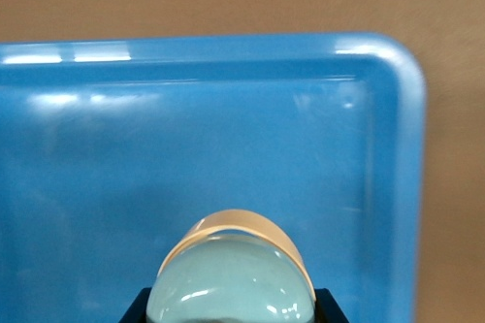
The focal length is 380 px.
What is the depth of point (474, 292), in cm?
26.4
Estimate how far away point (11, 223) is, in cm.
26.4
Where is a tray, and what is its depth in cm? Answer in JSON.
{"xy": [390, 125], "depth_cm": 22.3}
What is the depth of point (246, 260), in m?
0.12
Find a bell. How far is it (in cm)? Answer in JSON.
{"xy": [229, 286], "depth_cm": 11.6}
